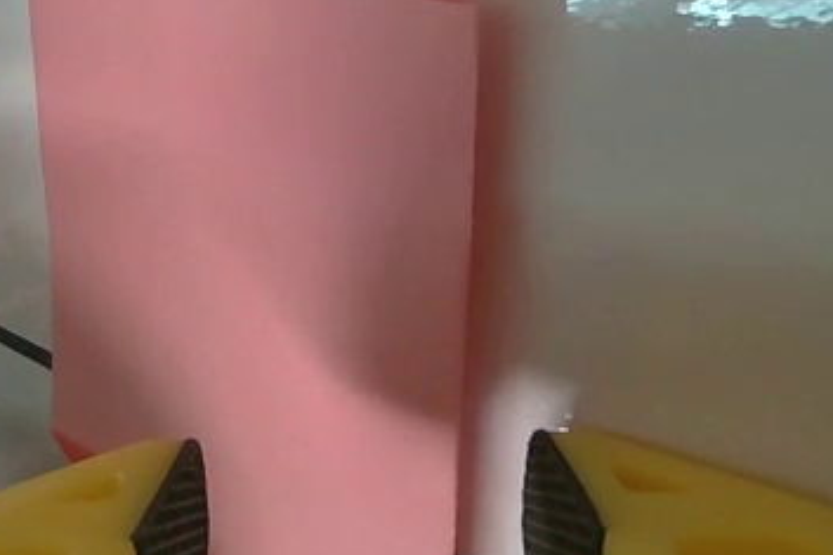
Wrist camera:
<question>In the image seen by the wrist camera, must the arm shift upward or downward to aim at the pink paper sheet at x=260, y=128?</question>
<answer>up</answer>
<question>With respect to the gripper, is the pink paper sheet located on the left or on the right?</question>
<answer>left</answer>
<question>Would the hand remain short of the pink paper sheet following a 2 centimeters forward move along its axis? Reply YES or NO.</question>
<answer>YES</answer>
